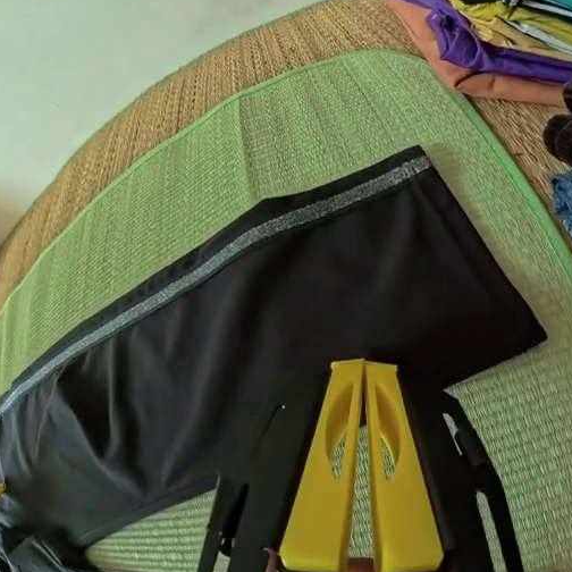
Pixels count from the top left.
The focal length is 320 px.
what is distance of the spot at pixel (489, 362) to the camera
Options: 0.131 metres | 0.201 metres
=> 0.131 metres
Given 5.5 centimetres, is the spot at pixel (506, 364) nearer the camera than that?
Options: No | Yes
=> No
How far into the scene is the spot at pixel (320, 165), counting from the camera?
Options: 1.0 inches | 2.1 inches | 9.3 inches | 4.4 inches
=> 9.3 inches
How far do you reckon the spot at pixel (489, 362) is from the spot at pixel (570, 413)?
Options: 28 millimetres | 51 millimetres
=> 51 millimetres
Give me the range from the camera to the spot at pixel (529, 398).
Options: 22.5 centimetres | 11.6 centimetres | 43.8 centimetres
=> 11.6 centimetres
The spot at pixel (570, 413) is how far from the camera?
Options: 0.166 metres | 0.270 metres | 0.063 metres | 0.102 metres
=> 0.102 metres
